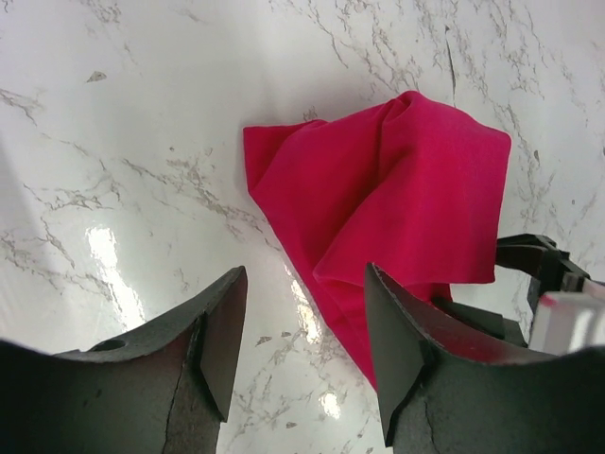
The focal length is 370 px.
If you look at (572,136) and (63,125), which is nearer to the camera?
(63,125)

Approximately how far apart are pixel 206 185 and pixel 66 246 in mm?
100

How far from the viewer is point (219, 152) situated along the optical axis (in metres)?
0.274

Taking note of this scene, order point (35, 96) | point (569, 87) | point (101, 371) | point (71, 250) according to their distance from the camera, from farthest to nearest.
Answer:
point (569, 87) → point (71, 250) → point (35, 96) → point (101, 371)

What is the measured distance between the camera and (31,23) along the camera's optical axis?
0.716ft

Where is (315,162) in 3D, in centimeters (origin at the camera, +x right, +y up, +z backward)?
(0.5, 4.5, -25.2)

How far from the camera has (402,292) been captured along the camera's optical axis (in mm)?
113

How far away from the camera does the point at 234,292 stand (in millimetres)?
122

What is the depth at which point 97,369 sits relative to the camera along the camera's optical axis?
0.147ft

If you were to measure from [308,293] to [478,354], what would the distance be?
260mm

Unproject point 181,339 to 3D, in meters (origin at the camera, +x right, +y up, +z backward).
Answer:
(-0.027, -0.023, -0.077)

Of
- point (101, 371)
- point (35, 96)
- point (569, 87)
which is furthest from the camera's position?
point (569, 87)

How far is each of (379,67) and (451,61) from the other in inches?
3.21

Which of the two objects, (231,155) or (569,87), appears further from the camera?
(569,87)

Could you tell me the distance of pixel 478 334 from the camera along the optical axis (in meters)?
0.084

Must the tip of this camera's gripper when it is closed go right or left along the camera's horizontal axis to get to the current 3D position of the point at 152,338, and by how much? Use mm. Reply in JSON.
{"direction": "left", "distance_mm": 31}

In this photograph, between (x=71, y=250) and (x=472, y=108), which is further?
(x=472, y=108)

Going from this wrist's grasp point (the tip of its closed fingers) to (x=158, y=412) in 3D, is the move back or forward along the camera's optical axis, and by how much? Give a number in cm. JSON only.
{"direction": "back", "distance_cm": 8.7}

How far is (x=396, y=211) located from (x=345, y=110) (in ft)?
0.394

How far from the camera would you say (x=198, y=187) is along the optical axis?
27.2cm

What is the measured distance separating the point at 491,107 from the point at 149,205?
338mm

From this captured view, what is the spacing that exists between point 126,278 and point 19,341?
75 mm

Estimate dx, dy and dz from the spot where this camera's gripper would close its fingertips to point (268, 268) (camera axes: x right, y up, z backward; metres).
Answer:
(-0.030, -0.014, -0.155)

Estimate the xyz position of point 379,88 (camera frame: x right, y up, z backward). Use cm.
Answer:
(6.2, 12.1, -32.0)

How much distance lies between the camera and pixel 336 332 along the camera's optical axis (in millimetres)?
333

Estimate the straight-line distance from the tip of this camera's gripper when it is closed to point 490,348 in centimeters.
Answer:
8.6

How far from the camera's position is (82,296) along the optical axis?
0.252m
